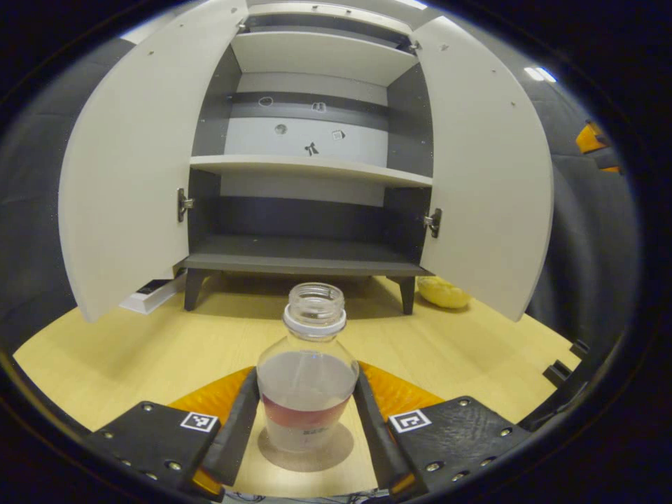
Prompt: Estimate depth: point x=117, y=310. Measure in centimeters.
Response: Approx. 27.9cm.

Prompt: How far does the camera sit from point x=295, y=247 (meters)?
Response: Approx. 0.506m.

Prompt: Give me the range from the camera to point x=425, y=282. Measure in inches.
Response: Approx. 20.8in.

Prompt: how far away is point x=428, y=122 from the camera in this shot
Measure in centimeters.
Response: Approx. 41.7cm.

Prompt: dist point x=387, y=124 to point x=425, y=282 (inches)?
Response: Approx. 22.8in.

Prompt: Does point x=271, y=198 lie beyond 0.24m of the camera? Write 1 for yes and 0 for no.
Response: 1

